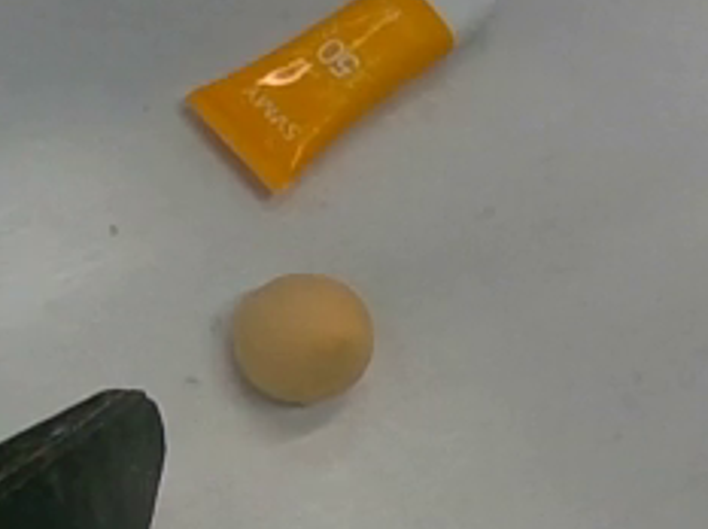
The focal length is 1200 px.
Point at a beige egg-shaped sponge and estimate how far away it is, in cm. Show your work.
Pixel: (305, 332)
Edge pixels: (232, 338), (372, 338)
Size in the image = 372 - 232 = 140 px
Physical size ~ 4.3 cm
Distance from the camera = focal length * physical size / size in the image = 1200 * 4.3 / 140 = 36.9 cm
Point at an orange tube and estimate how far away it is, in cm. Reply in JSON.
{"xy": [311, 89], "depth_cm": 40.1}
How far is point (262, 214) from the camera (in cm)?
39.7
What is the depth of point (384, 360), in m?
0.391
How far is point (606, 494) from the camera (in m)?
0.398
